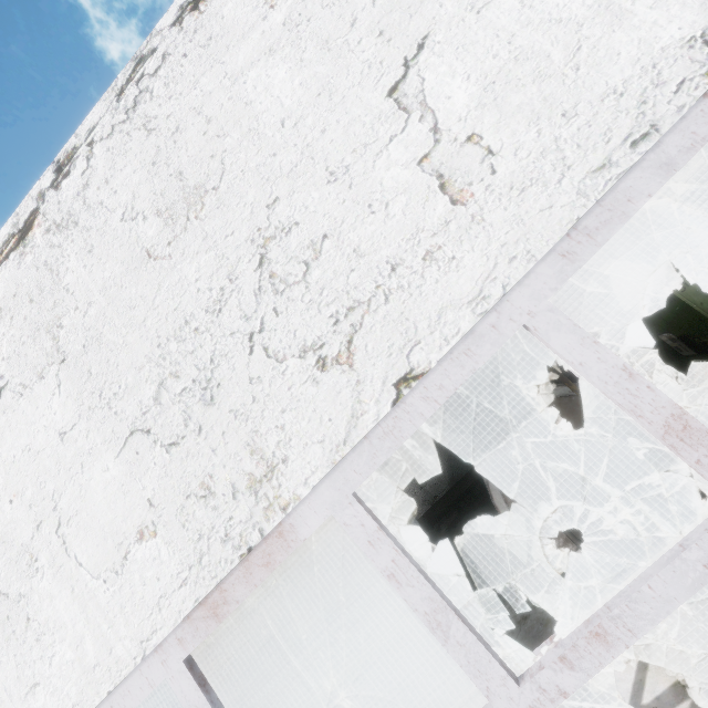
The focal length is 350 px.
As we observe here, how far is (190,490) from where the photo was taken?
6.35 feet

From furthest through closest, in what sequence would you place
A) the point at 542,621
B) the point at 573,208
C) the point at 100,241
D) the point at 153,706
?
the point at 153,706, the point at 542,621, the point at 100,241, the point at 573,208

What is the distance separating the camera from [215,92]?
2.14m

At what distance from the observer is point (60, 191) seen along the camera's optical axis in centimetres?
238

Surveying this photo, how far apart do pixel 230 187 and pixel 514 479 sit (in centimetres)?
717

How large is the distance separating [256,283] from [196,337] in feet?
1.54

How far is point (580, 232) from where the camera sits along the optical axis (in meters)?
1.60

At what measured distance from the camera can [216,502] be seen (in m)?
1.89

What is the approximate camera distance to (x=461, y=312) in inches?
65.5

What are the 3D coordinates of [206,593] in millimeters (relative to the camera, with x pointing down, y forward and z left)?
(1256, 1856, 774)

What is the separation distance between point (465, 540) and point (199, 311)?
635 inches

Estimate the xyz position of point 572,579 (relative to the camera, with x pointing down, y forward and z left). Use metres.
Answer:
(5.10, 8.02, -4.95)

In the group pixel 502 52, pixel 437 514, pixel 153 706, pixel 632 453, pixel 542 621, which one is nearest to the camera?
pixel 502 52

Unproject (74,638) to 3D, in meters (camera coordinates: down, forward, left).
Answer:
(1.64, 2.03, 1.60)

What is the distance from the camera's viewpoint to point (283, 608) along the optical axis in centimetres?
802

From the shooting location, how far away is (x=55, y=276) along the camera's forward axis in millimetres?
2324

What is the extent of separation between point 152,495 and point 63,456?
692mm

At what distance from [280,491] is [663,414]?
5.73 ft

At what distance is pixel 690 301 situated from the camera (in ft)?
27.1

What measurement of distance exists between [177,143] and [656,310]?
11582 millimetres

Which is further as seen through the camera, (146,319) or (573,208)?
(146,319)

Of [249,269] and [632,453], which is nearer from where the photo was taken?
[249,269]

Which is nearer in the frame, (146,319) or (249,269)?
(249,269)
